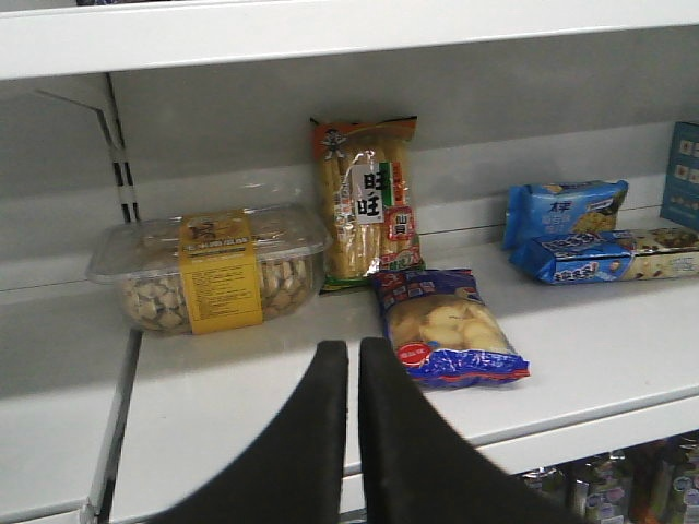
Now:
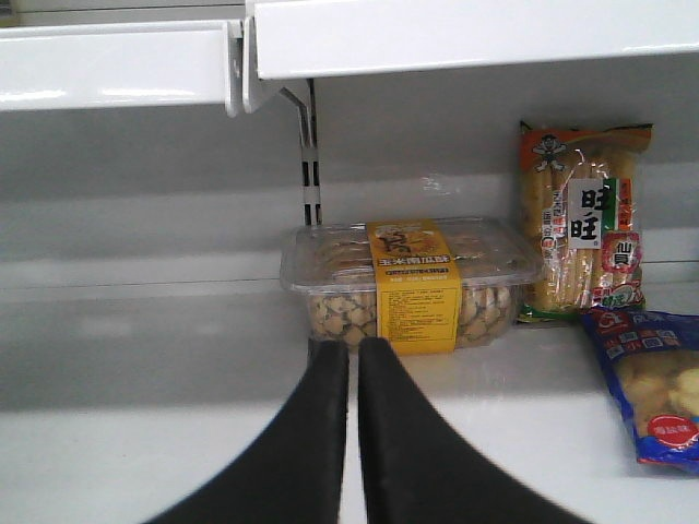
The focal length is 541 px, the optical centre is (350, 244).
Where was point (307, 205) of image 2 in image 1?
[124, 205]
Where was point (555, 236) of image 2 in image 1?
[345, 214]
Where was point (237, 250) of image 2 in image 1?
[57, 253]
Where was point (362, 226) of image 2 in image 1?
[178, 219]
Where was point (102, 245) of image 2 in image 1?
out of view
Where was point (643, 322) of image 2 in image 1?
[413, 278]
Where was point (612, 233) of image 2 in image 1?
[390, 208]
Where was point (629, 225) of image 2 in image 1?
[403, 200]
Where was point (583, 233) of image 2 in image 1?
[368, 210]
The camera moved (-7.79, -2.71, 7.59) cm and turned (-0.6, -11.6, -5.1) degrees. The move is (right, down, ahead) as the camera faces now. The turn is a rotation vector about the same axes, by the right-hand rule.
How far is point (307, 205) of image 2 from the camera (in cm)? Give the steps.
Match in image 1: (124, 205)
Lens distortion: small
With the camera's turn undone = (124, 205) rotated by (0.6, 11.6, 5.1) degrees = (248, 188)
Disparity in x = 248 - 307 = -59 px
Pixels from centre = 248 - 350 = -102 px
Depth = (focal length × move right - pixels from centre × move ahead) / disparity = (541 × (-7.79) - (-102) × 7.59) / (-59) = (-4214.39 - (-774.18)) / (-59) = -3440.21 / (-59) = 58.3 cm
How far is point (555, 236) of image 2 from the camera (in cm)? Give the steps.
Match in image 1: (345, 214)
Lens distortion: small
With the camera's turn undone = (345, 214) rotated by (0.6, 11.6, 5.1) degrees = (459, 212)
Disparity in x = 459 - 555 = -96 px
Pixels from centre = 459 - 350 = 109 px
Depth = (focal length × move right - pixels from centre × move ahead) / disparity = (541 × (-7.79) - 109 × 7.59) / (-96) = (-4214.39 - 827.31) / (-96) = -5041.7 / (-96) = 52.5 cm
